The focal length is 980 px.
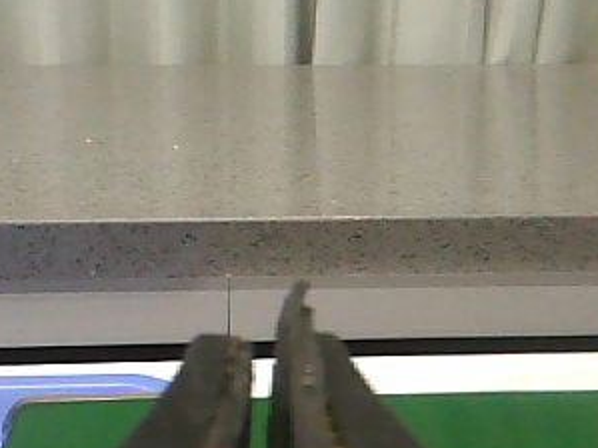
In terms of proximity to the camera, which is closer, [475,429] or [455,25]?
[475,429]

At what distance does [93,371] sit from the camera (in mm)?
618

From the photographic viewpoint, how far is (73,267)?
612 millimetres

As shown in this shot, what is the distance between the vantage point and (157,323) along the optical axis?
0.638 metres

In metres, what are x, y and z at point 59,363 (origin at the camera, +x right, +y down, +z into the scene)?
(-0.157, 0.091, 0.644)

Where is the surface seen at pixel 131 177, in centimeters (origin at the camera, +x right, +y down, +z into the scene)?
(-12.1, -3.4, 69.9)

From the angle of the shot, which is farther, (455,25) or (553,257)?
(455,25)

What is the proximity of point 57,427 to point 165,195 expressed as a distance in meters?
0.259

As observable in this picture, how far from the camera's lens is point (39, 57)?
3.870 feet

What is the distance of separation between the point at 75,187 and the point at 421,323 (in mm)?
253

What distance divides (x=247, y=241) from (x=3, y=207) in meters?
0.160

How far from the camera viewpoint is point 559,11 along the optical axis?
120.8 centimetres

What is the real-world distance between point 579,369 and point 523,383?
0.140ft

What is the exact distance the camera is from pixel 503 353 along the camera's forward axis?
2.148 feet

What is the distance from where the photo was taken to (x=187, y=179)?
695mm

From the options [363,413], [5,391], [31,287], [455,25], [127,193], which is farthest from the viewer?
[455,25]

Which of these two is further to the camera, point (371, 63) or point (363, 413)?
point (371, 63)

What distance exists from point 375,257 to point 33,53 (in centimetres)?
71.1

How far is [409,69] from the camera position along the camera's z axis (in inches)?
46.69

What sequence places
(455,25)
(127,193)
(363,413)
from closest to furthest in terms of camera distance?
(363,413)
(127,193)
(455,25)

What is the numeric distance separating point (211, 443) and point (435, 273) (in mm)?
546

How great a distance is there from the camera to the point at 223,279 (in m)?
0.625

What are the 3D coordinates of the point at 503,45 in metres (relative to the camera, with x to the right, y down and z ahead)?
(0.253, -0.223, 1.218)
